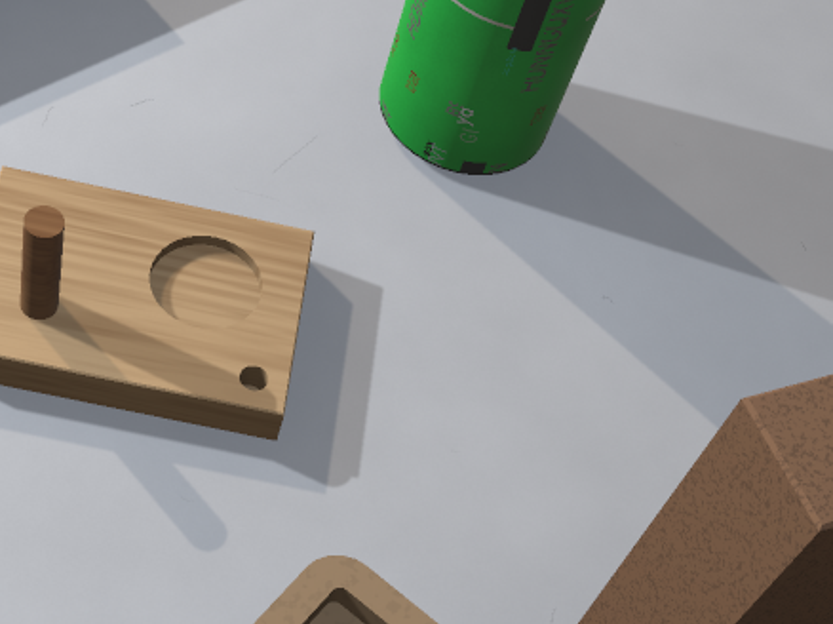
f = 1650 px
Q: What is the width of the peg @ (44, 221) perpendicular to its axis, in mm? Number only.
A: 10
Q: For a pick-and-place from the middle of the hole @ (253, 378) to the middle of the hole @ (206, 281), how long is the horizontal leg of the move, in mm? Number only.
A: 32
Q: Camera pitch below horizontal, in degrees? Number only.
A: 53
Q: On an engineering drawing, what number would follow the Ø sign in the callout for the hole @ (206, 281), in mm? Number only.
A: 30
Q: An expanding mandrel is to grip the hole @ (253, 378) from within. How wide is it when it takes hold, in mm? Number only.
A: 8
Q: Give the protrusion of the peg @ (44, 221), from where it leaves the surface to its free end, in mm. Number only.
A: 35
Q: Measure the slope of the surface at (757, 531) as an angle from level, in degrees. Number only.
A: 90
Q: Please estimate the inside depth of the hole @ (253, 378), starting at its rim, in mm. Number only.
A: 9
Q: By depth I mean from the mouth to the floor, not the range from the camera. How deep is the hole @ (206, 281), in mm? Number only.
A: 4
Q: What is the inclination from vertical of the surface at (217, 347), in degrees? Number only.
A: 90
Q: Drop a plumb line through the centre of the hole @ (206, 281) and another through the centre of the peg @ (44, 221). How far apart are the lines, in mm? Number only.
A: 45
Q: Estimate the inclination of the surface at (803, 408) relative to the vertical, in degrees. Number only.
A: 90
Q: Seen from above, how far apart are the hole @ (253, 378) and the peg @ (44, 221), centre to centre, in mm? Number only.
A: 59
